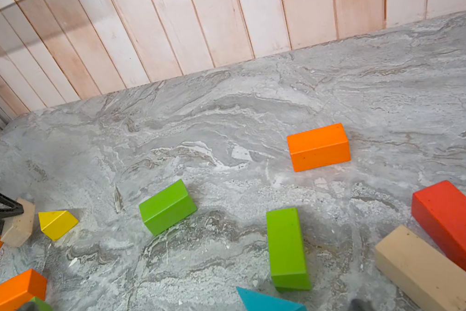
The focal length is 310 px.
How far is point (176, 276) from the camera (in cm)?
33.1
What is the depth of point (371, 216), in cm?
28.8
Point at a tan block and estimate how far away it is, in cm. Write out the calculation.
Location: (445, 291)
Opposite edges: (410, 298), (443, 255)
Apparent size = sqrt((443 - 410)^2 + (298 - 255)^2) = 54 px
Physical size ≈ 3.7 cm
Distance = focal length * physical size / apparent size = 310 * 3.7 / 54 = 21.2 cm
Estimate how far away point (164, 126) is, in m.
0.537
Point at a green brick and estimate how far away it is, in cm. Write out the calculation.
Location: (168, 207)
Opposite edges: (143, 222), (188, 195)
Apparent size = sqrt((188 - 143)^2 + (222 - 195)^2) = 52 px
Physical size ≈ 5.9 cm
Distance = focal length * physical size / apparent size = 310 * 5.9 / 52 = 35.2 cm
